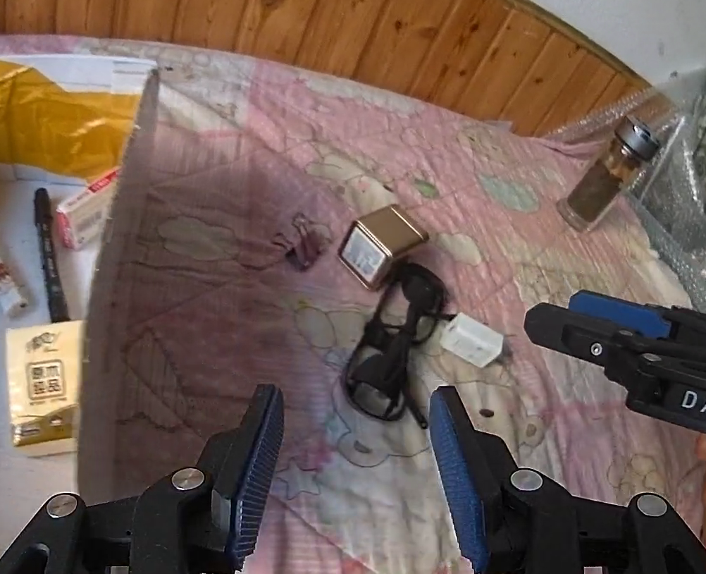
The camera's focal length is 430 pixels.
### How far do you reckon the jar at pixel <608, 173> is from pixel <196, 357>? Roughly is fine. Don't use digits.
twenty-two inches

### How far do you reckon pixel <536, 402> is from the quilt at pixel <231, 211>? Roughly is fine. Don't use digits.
twelve inches

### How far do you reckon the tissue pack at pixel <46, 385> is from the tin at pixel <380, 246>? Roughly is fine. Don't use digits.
ten inches

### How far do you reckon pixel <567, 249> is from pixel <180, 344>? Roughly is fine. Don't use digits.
nineteen inches

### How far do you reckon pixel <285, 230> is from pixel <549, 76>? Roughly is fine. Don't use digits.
twenty-two inches

